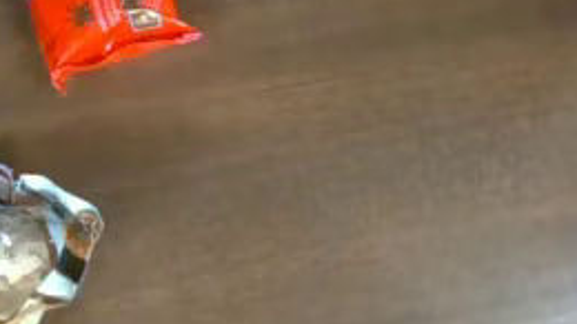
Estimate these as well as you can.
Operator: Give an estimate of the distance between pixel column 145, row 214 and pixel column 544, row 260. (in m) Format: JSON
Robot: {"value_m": 0.245}
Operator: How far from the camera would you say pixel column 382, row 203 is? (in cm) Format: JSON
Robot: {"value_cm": 43.8}
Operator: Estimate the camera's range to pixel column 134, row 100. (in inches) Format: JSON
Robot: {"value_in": 16.8}
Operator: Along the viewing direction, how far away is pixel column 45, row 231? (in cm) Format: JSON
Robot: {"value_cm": 35.7}
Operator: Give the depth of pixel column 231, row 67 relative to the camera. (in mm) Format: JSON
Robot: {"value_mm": 436}
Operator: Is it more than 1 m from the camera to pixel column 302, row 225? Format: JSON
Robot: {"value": false}
